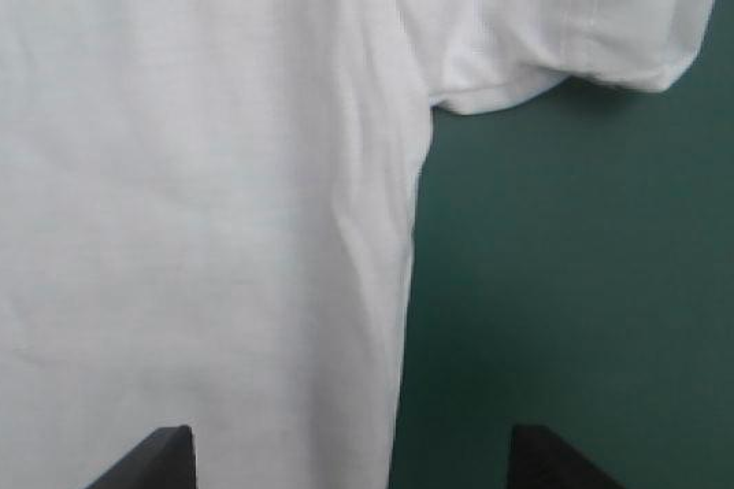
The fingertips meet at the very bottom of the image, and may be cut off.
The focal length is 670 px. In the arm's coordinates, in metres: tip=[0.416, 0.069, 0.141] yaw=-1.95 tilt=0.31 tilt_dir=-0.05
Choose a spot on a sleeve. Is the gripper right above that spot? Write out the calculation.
Sleeve: pixel (485, 54)
Spot straight below the gripper: (366, 404)
Error right in the picture ≈ 0.027 m
Error up in the picture ≈ 0.091 m
Picture right, in the arm's axes = (cos(yaw), sin(yaw)) = (cos(-1.95), sin(-1.95)) = (-0.370, -0.929)
Picture up, in the arm's axes = (-sin(yaw), cos(yaw)) = (0.929, -0.370)
Move = error right * picture right + error up * picture up = 0.027 * (-0.370, -0.929) + 0.091 * (0.929, -0.370) = (0.075, -0.059) m
Goal = tip + move = (0.416, 0.069) + (0.075, -0.059) = (0.491, 0.010) m
Length of the move = sqrt(0.075^2 + (-0.059)^2) = 0.095 m
Lined up (within 0.02 m)? 0.095 >= 0.02, so no
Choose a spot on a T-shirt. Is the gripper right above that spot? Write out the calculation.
T-shirt: pixel (159, 192)
Spot straight below the gripper: (366, 404)
Error right in the picture ≈ -0.055 m
Error up in the picture ≈ 0.054 m
Picture right, in the arm's axes = (cos(yaw), sin(yaw)) = (cos(-1.95), sin(-1.95)) = (-0.370, -0.929)
Picture up, in the arm's axes = (-sin(yaw), cos(yaw)) = (0.929, -0.370)
Move = error right * picture right + error up * picture up = -0.055 * (-0.370, -0.929) + 0.054 * (0.929, -0.370) = (0.071, 0.031) m
Goal = tip + move = (0.416, 0.069) + (0.071, 0.031) = (0.487, 0.100) m
Length of the move = sqrt(0.071^2 + 0.031^2) = 0.077 m
Lined up (within 0.02 m)? 0.077 >= 0.02, so no
